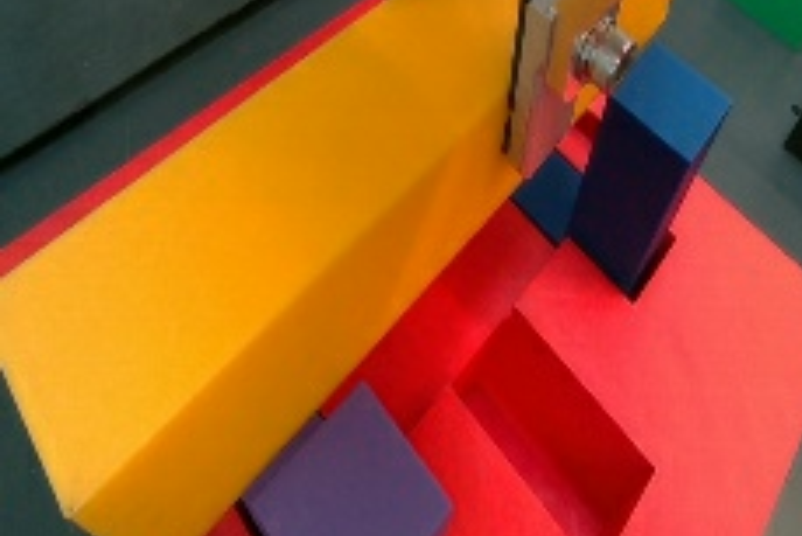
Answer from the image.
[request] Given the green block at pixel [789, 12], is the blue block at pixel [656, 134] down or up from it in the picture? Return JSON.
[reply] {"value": "down"}
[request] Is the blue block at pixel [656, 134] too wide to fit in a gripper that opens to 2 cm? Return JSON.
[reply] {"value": true}
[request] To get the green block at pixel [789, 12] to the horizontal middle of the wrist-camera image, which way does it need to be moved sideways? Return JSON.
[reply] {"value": "left"}
